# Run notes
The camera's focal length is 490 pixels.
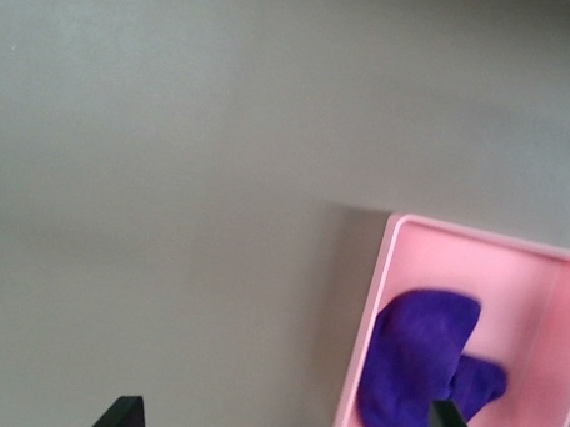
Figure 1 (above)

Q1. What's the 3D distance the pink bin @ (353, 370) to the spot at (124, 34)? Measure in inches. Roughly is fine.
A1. 18

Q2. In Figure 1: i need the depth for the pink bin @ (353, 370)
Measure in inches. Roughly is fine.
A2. 21

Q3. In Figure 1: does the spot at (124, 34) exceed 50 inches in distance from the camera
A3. no

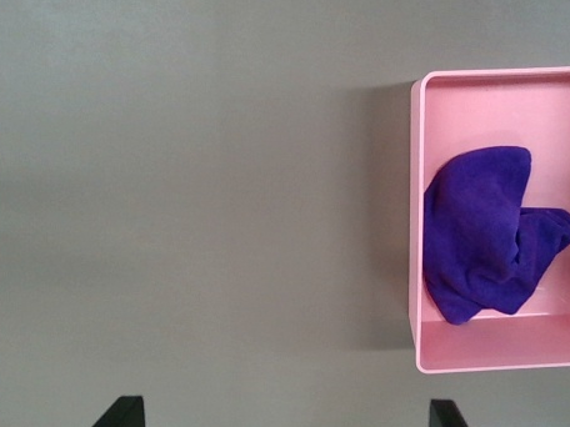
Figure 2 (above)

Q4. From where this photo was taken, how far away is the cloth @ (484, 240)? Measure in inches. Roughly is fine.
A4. 21

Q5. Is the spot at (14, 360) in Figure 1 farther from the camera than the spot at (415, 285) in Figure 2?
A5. yes

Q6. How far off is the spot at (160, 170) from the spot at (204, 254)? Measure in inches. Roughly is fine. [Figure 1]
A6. 4

